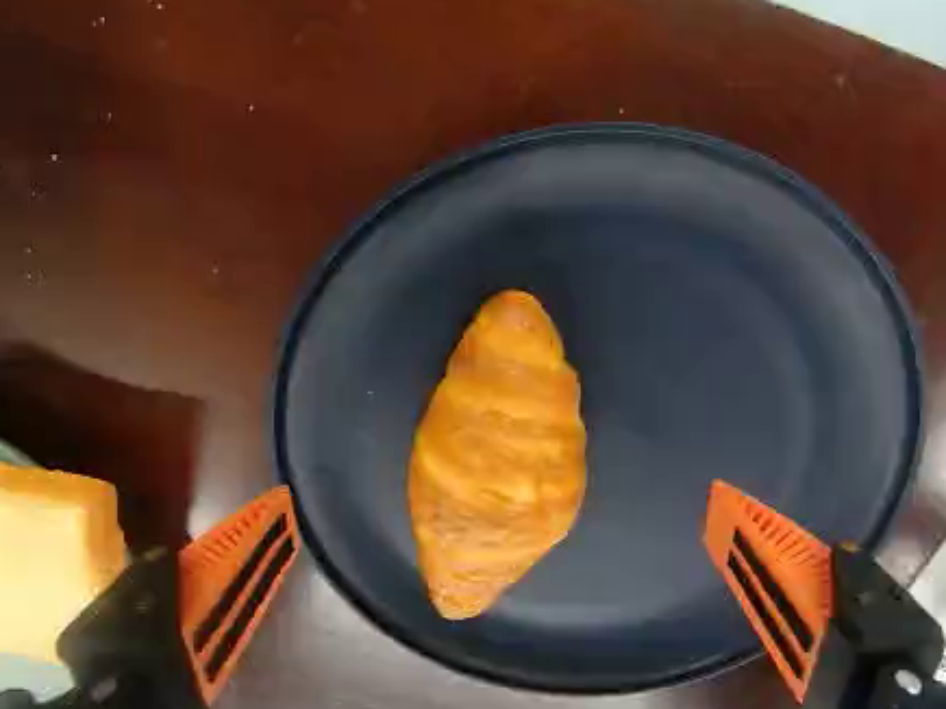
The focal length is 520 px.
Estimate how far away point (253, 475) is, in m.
0.24
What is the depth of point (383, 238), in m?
0.18
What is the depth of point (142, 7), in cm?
16.9
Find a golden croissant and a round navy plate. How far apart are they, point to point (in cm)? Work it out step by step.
Golden croissant: at (503, 451), depth ≈ 17.6 cm
Round navy plate: at (744, 333), depth ≈ 19.4 cm
Offset across the image ≈ 9.9 cm
Depth offset = 19.4 − 17.6 = 1.8 cm
Straight-line distance = √(offset across the image² + depth offset²) = √(9.9² + 1.8²) = 10.1 cm
